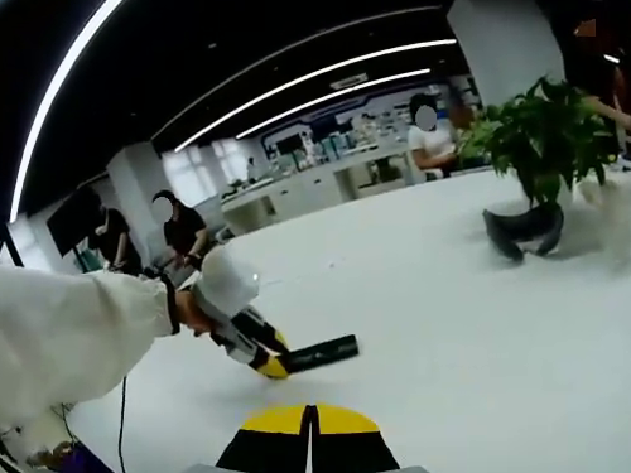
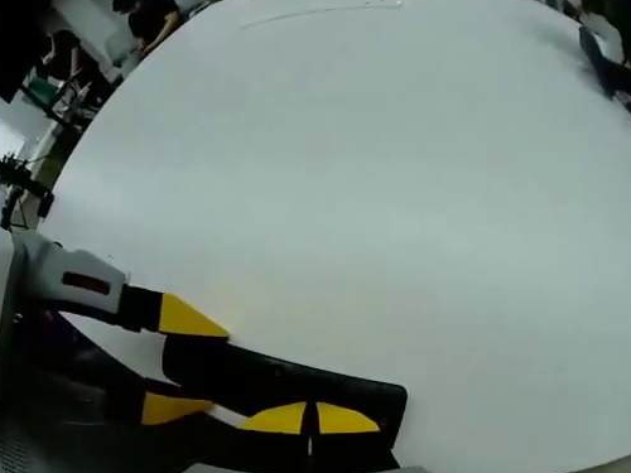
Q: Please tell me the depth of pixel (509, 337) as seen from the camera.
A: The depth is 0.1 meters.
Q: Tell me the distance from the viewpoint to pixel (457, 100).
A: It's about 0.2 meters away.
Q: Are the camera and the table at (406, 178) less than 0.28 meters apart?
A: yes
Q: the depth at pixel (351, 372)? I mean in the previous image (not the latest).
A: Looks like 0.3 meters.
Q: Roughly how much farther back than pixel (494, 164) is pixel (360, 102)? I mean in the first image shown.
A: By about 3.6 meters.
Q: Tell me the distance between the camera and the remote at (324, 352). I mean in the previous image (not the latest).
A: The depth is 0.4 meters.
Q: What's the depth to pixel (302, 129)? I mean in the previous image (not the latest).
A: It's roughly 4.4 meters from the lens.
